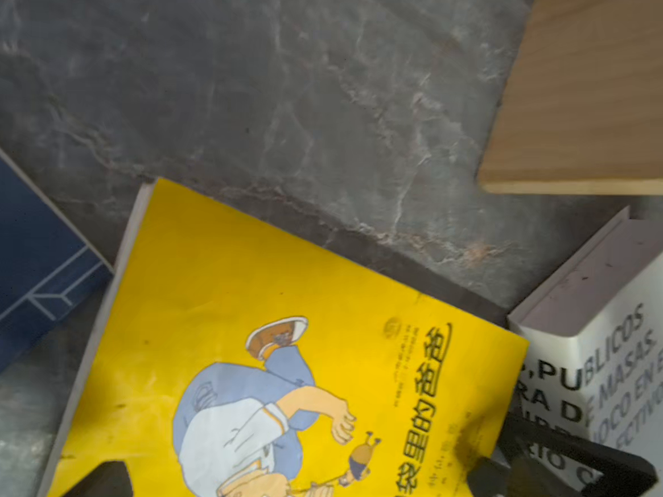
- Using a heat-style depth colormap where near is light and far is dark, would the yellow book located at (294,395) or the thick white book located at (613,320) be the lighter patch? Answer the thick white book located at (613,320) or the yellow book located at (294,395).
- the yellow book
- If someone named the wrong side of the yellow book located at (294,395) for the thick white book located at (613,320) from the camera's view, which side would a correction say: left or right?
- right
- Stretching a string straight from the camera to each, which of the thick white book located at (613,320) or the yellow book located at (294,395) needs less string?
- the yellow book
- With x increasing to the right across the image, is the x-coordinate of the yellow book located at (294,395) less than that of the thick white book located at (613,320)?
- yes
